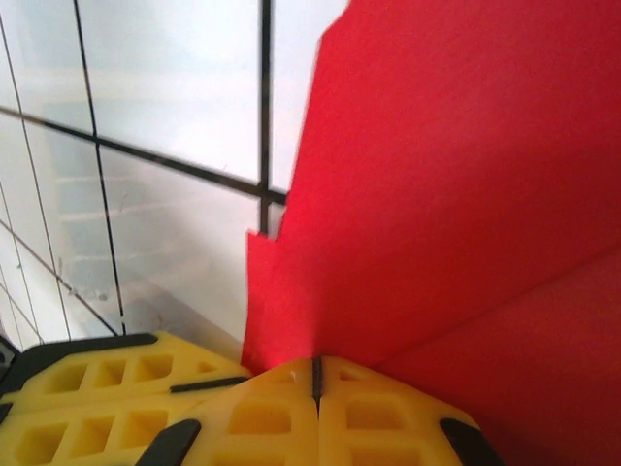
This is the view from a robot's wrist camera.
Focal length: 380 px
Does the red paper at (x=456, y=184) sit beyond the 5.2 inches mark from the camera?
no
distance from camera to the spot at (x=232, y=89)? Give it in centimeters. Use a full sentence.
The range from the camera to the spot at (x=232, y=89) is 9.2 centimeters.
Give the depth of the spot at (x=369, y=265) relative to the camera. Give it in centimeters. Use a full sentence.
From the viewpoint of this photo, the spot at (x=369, y=265) is 7.5 centimeters away.
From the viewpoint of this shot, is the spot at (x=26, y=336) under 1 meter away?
yes
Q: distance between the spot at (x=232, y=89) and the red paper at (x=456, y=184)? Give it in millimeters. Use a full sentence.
In the real scene, the spot at (x=232, y=89) and the red paper at (x=456, y=184) are separated by 59 millimeters, point to point.
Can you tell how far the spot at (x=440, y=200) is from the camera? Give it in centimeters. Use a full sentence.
The estimated depth of the spot at (x=440, y=200) from the camera is 6.2 centimeters.
